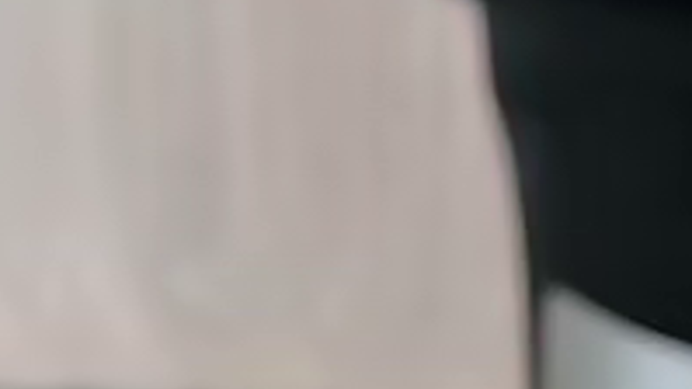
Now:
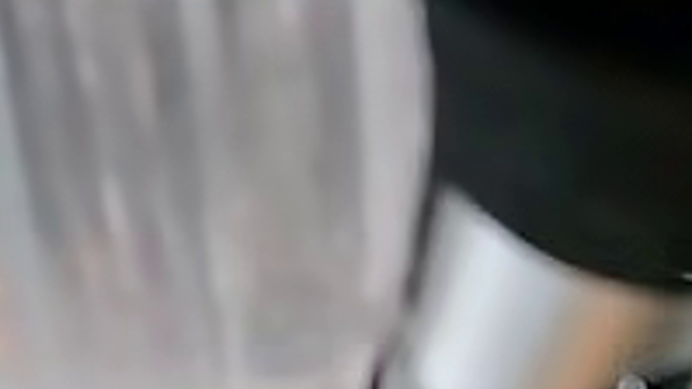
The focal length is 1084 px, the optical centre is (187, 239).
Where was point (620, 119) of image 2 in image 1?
on the gripper
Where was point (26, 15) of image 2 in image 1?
moved
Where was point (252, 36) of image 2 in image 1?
moved
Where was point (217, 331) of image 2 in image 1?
moved
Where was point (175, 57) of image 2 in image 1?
moved
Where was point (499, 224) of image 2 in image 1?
on the gripper
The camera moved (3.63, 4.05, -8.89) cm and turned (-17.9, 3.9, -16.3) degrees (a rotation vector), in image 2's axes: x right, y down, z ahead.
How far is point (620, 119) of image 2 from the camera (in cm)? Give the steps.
Same point in image 1: it moves with the camera, so can't triangulate
Depth ≈ 6.2 cm
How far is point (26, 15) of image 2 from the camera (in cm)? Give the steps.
Same point in image 1: it moved, so can't triangulate
Depth ≈ 9.2 cm
